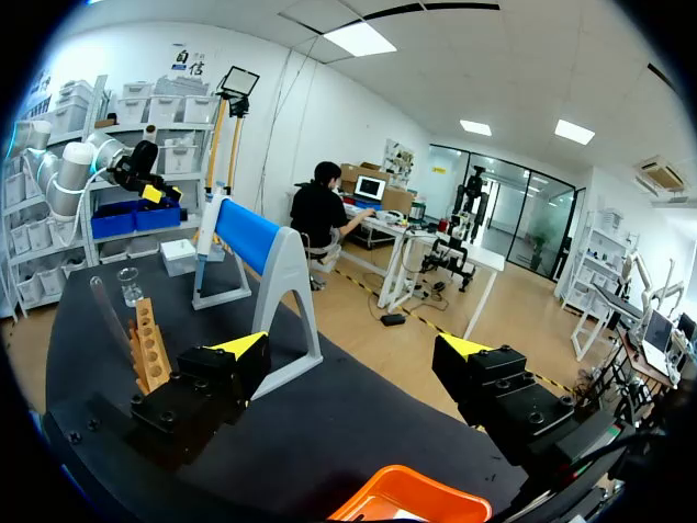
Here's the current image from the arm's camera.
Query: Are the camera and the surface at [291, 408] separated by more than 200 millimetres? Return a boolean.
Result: True
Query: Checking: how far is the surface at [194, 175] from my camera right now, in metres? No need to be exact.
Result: 1.52 metres.
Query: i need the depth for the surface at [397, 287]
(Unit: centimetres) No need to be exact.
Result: 189 centimetres.
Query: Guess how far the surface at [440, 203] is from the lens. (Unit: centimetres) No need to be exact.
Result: 542 centimetres.
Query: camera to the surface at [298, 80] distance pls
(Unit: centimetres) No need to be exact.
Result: 221 centimetres.
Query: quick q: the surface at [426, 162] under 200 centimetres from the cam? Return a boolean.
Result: False
